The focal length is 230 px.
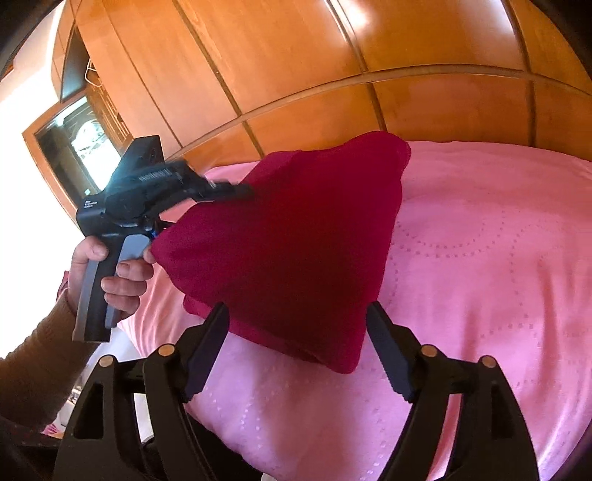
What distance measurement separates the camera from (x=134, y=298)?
7.47 inches

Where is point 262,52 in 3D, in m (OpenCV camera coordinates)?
(-0.074, -0.449, 0.387)

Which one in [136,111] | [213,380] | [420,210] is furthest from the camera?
[136,111]

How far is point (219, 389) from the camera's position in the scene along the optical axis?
181 millimetres

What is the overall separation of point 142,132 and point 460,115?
3.752 feet

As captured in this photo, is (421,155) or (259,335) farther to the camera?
(421,155)

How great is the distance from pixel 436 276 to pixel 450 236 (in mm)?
58

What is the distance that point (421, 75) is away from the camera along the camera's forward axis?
0.305 meters

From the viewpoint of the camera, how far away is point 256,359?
7.72 inches

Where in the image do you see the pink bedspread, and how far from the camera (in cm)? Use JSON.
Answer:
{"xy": [481, 259], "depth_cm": 17.2}

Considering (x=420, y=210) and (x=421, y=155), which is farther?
(x=421, y=155)

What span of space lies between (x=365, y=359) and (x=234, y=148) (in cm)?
71.2

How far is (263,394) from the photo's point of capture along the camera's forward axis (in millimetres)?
166

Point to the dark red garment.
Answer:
(289, 244)

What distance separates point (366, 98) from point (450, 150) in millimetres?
213

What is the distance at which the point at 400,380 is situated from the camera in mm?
66

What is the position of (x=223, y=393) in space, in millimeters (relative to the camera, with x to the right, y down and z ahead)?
(-68, 143, 177)

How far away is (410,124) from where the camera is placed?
15.93 inches

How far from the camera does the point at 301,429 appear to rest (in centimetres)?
13.3

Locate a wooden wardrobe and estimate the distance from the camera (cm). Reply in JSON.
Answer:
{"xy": [296, 74], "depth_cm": 41.9}
